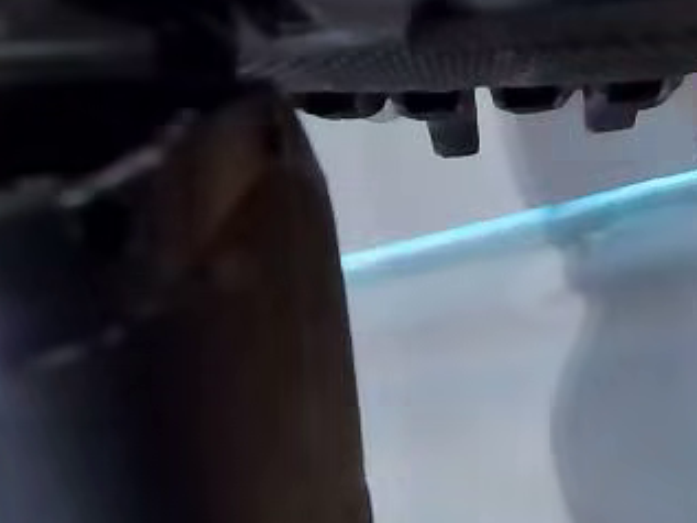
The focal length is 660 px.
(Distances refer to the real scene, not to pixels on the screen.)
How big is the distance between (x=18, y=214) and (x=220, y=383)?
0.016 metres

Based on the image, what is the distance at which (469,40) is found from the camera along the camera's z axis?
66 mm

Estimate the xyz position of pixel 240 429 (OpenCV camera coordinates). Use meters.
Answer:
(-0.007, 0.012, 0.048)

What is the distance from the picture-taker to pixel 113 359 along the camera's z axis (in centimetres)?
4.3

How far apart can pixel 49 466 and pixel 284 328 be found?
1.8 centimetres

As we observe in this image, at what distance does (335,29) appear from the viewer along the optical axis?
0.063 meters

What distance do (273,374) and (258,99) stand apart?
2.3 centimetres

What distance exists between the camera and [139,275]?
44 mm

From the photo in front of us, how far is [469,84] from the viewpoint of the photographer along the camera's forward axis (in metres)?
0.084

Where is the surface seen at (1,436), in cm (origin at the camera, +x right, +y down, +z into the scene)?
(-2.0, 1.0, 4.2)

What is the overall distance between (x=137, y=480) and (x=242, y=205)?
0.80 inches

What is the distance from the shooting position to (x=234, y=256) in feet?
0.161

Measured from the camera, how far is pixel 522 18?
60 millimetres

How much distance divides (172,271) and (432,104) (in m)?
0.068

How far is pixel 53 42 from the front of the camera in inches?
2.01

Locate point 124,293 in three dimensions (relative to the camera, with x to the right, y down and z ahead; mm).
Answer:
(-14, 2, 43)

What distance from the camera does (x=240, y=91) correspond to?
56mm
